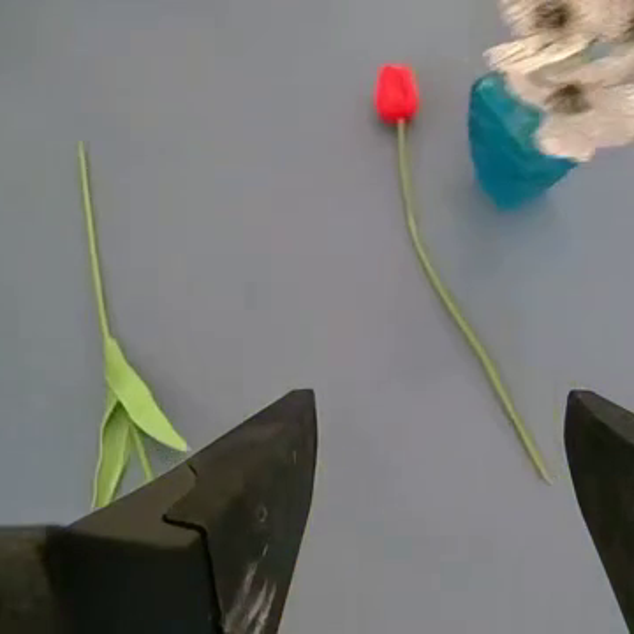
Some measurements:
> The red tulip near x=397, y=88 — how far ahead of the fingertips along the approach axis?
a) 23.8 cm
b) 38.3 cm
b) 38.3 cm
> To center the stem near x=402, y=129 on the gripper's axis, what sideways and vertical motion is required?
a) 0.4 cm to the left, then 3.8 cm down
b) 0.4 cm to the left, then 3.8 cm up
b) 0.4 cm to the left, then 3.8 cm up
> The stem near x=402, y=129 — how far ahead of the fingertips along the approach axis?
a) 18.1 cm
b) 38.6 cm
b) 38.6 cm
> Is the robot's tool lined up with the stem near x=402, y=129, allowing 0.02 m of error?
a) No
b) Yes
a) No
